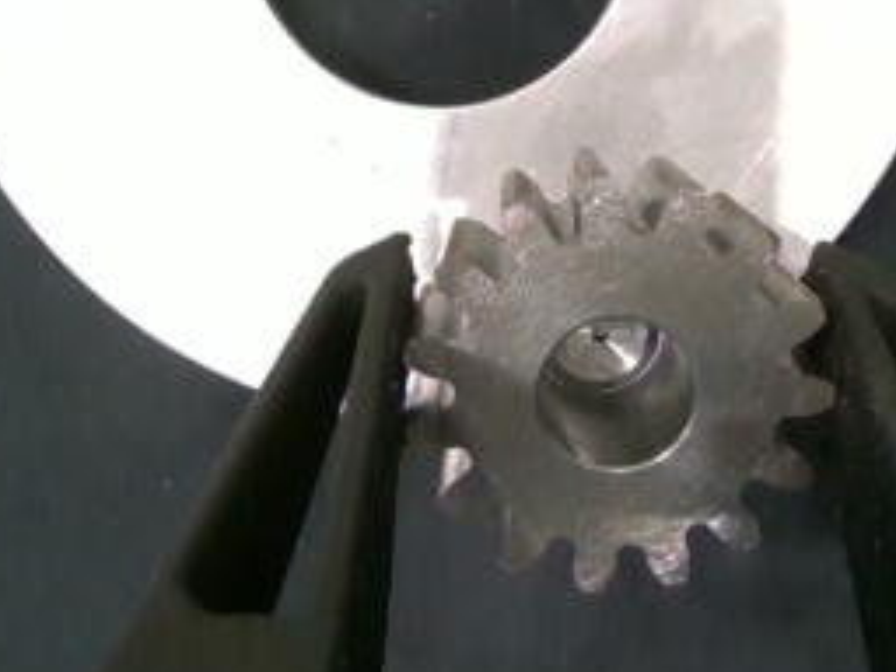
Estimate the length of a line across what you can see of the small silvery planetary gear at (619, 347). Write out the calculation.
Real size ≈ 4.0 cm
Endpoints: (573, 176), (681, 578)
Size in the image = √((681 − 573)² + (578 − 176)²) = 416 px
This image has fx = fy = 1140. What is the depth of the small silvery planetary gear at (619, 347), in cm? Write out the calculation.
Distance from the camera = focal length × real size / size in the image = 1140 × 4.0 / 416 = 11.0 cm
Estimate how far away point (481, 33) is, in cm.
15.4
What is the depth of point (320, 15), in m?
0.153
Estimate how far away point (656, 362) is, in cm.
11.8
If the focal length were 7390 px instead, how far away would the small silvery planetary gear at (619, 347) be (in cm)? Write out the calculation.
Distance from the camera = focal length × real size / size in the image = 7390 × 4.0 / 416 = 71.1 cm
